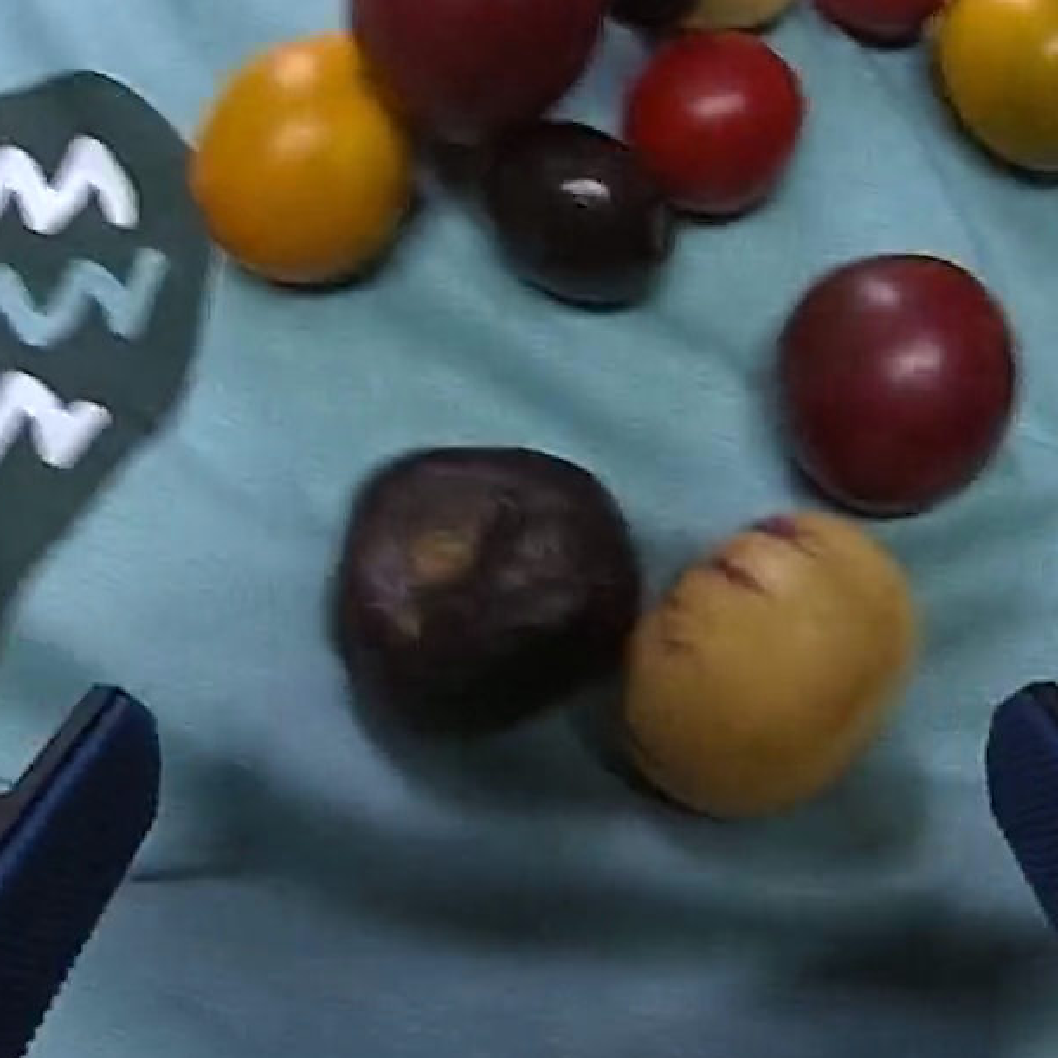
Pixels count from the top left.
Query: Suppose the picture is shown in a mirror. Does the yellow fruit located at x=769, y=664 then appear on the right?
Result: No
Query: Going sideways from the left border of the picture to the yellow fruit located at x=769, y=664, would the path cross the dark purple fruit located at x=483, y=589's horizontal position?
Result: Yes
